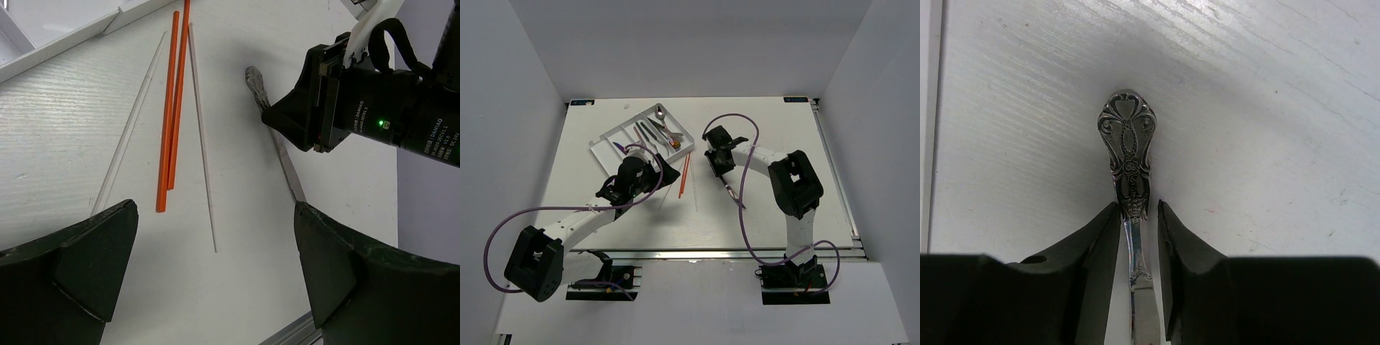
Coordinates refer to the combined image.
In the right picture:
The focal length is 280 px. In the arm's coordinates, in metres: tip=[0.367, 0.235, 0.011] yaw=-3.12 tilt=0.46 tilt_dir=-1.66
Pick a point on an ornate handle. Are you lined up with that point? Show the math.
Ornate handle: at (1128, 136)
Going straight down, the gripper lands at: (1138, 208)
Offset right in the image ≈ -0.005 m
Offset up in the image ≈ 0.041 m
Image right, in the arm's axes = (cos(yaw), sin(yaw)) = (cos(-3.12), sin(-3.12)) = (-1.000, -0.022)
Image up, in the arm's axes = (-sin(yaw), cos(yaw)) = (0.022, -1.000)
Move = offset right × image right + offset up × image up = -0.005 × (-1.000, -0.022) + 0.041 × (0.022, -1.000) = (0.006, -0.041) m
New position = tip + move = (0.367, 0.235) + (0.006, -0.041) = (0.373, 0.194) m
Length of the move = √(0.006² + (-0.041)²) = 0.041 m
Lined up (within 0.02 m)? 0.041 ≥ 0.02, so no
